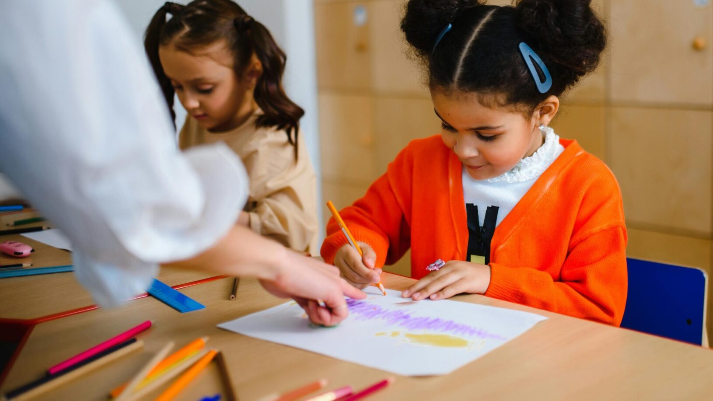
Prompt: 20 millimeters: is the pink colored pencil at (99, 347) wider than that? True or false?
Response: false

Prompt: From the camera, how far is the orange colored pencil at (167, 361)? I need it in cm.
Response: 113.2

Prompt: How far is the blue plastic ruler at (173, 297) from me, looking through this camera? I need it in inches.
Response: 53.4

